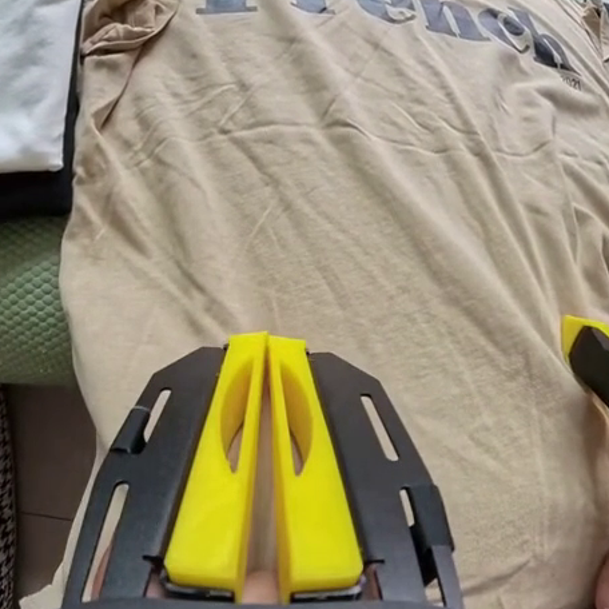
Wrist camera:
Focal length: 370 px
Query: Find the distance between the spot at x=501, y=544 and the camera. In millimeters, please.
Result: It's roughly 180 millimeters from the lens.
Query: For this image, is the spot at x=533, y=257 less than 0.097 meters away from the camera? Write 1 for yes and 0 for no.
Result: 0
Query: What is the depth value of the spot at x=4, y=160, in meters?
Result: The camera is 0.179 meters from the spot at x=4, y=160.
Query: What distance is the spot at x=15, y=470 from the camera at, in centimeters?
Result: The depth is 57.1 centimeters.
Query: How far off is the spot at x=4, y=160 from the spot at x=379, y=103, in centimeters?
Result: 26.0 centimeters
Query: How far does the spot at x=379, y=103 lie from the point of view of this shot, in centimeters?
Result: 26.3 centimeters.
